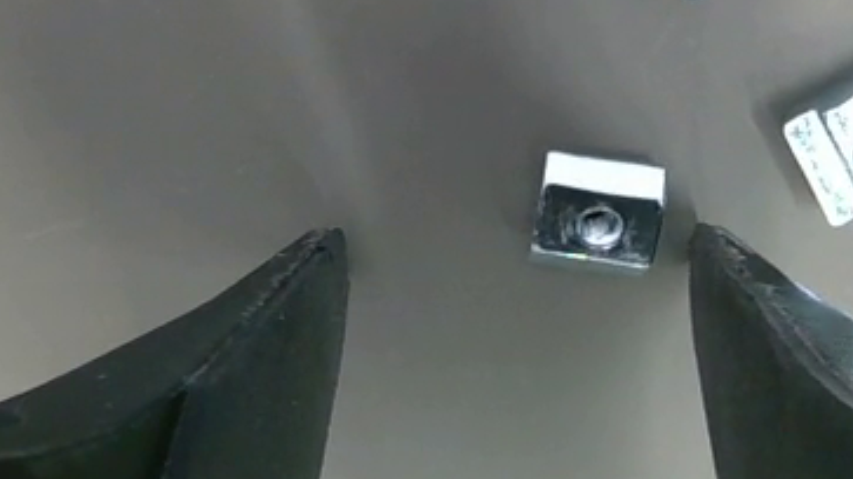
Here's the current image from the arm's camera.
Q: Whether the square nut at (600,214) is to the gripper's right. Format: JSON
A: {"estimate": true}
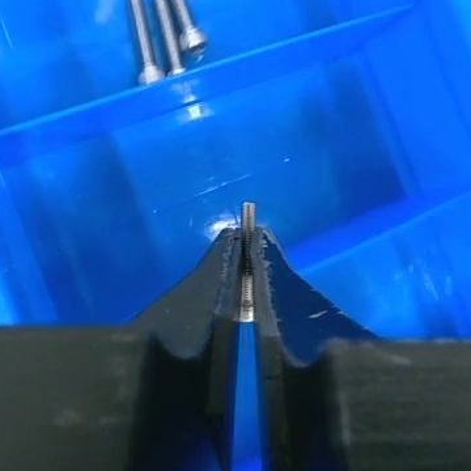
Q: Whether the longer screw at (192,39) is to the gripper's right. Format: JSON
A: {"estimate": false}
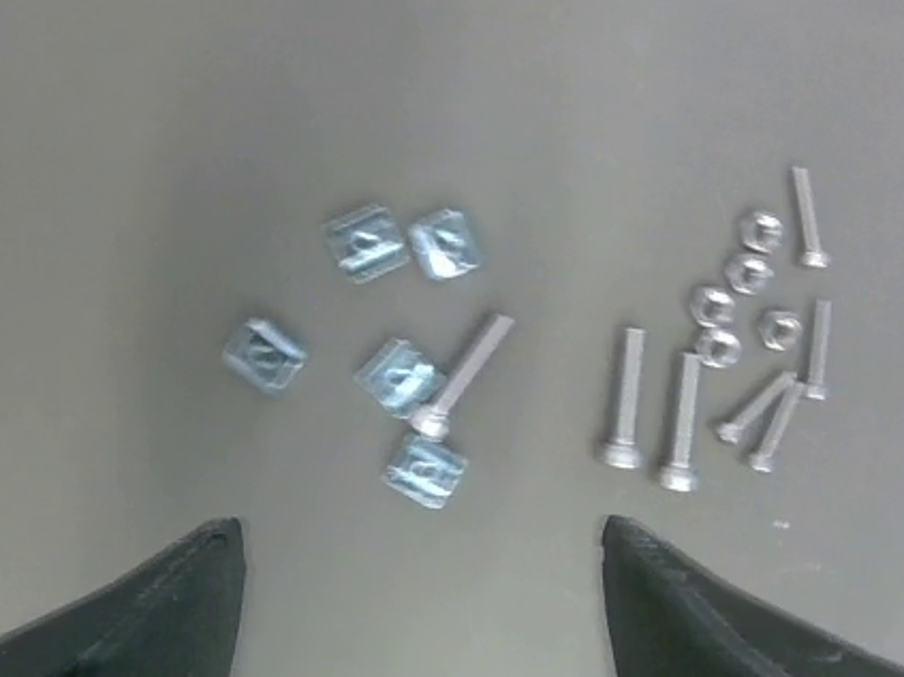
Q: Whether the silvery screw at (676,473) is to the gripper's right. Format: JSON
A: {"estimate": true}
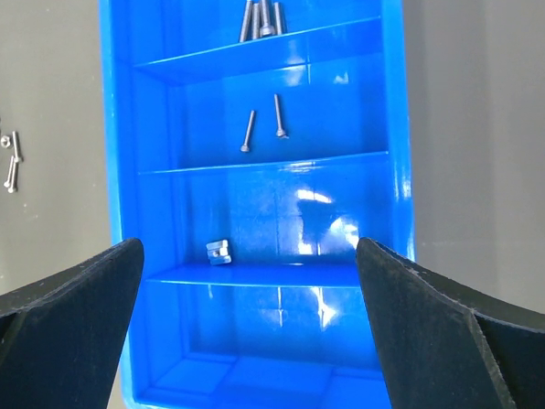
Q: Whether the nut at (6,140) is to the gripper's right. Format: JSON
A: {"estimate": false}
